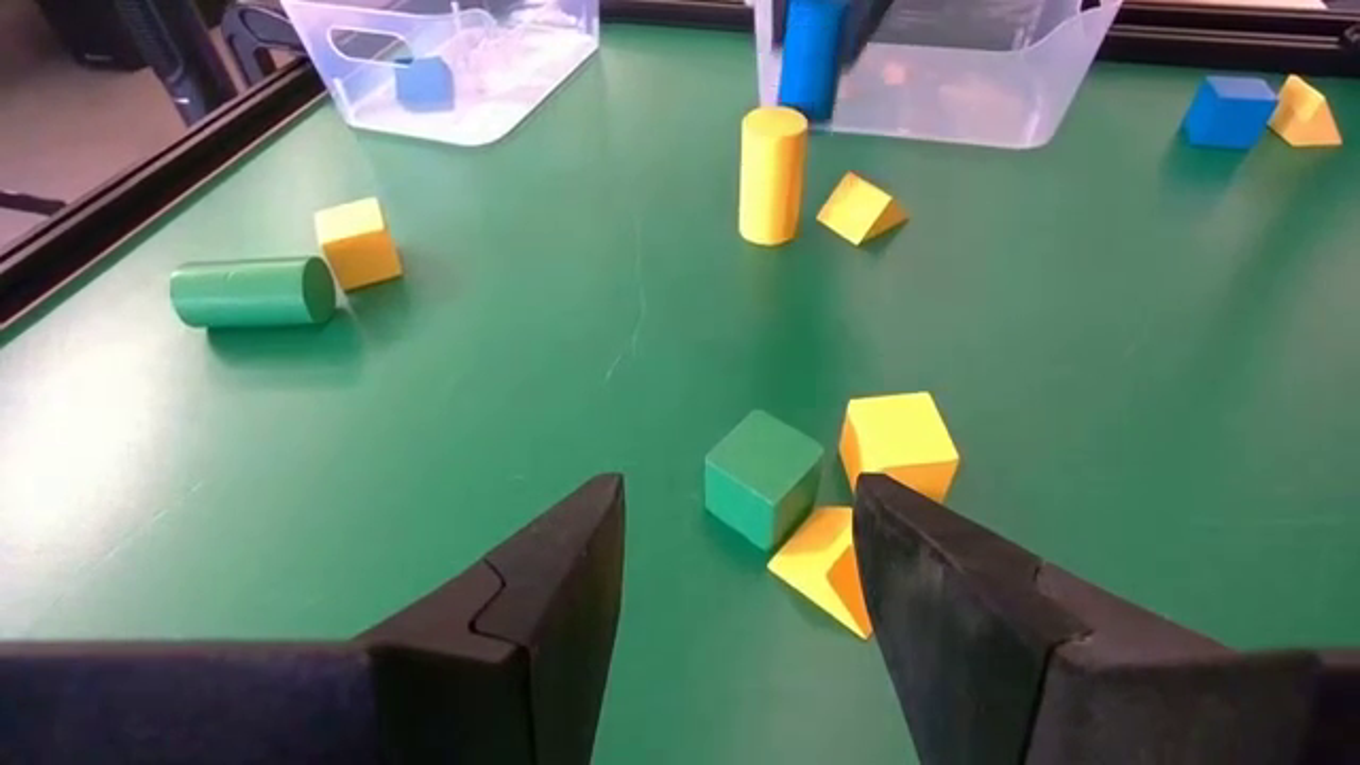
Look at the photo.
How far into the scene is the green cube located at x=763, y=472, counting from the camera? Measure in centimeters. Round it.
Its depth is about 22 centimeters.
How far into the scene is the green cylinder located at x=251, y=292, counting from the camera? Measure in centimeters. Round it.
Its depth is about 31 centimeters.
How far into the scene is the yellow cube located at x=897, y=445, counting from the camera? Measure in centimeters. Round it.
Its depth is about 23 centimeters.
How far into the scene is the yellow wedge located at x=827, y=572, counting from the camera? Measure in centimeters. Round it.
Its depth is about 21 centimeters.
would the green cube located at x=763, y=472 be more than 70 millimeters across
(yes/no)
no
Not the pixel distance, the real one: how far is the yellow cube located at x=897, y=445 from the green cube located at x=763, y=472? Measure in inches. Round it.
Roughly 2 inches in a straight line.
